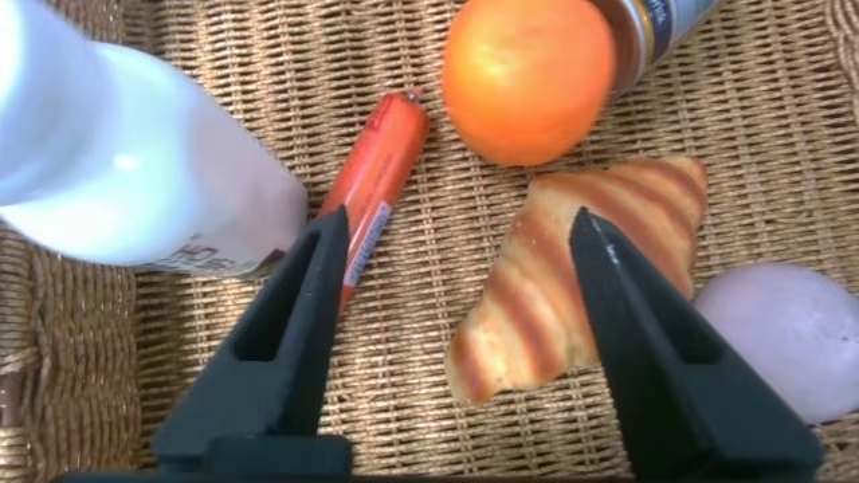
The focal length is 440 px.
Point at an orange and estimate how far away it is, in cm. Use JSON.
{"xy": [526, 77], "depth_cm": 15.8}
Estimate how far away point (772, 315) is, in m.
0.171
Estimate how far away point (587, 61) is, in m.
0.160
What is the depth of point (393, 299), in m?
0.217
